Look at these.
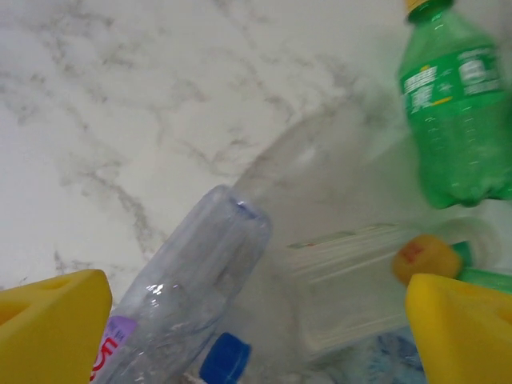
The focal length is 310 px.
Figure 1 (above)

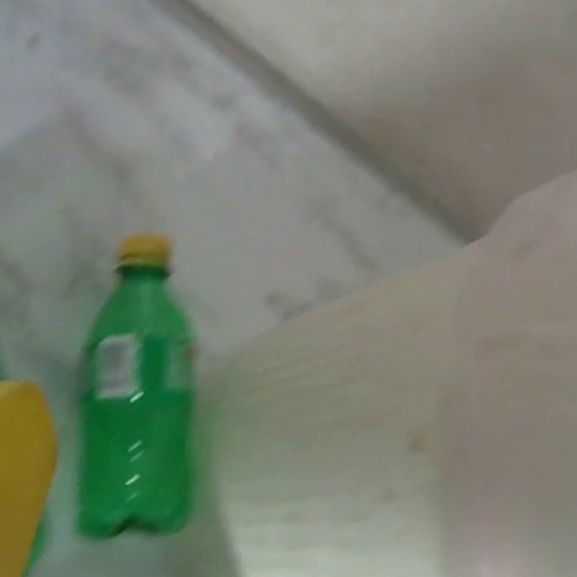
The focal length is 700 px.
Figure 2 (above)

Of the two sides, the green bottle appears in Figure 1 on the right.
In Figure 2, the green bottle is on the left.
